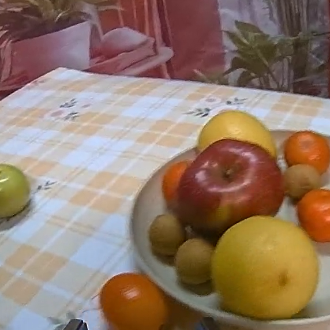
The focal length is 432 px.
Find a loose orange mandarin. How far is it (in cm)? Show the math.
Location: (134, 306)
Endpoints: (99, 309), (171, 309)
Apparent size = 171 - 99 = 72 px
Physical size ≈ 3.9 cm
Distance from the camera = focal length · physical size / apparent size = 432 · 3.9 / 72 = 23.4 cm
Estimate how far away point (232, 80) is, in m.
0.859
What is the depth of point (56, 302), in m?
0.278
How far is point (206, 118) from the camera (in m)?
0.438
